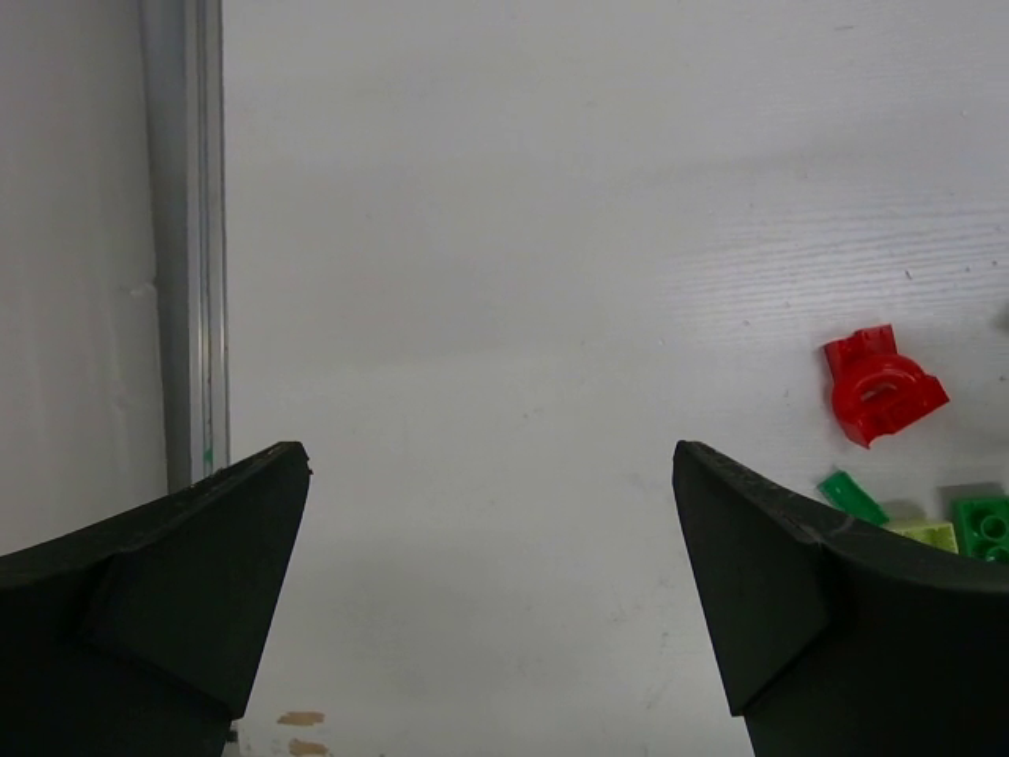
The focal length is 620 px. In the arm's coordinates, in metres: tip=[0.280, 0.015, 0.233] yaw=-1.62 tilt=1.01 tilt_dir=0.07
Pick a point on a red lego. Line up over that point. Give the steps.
Red lego: pixel (885, 393)
Spot straight below the gripper: (566, 453)
Offset right in the picture ~ 0.171 m
Offset up in the picture ~ 0.030 m
Picture right, in the arm's axes = (cos(yaw), sin(yaw)) = (cos(-1.62), sin(-1.62)) = (-0.049, -0.999)
Picture up, in the arm's axes = (-sin(yaw), cos(yaw)) = (0.999, -0.049)
Move = offset right * picture right + offset up * picture up = 0.171 * (-0.049, -0.999) + 0.030 * (0.999, -0.049) = (0.022, -0.172) m
Goal = tip + move = (0.280, 0.015) + (0.022, -0.172) = (0.302, -0.157) m
Length of the move = sqrt(0.022**2 + (-0.172)**2) = 0.173 m
Already lined up (within 0.02 m)? 0.173 >= 0.02, so no
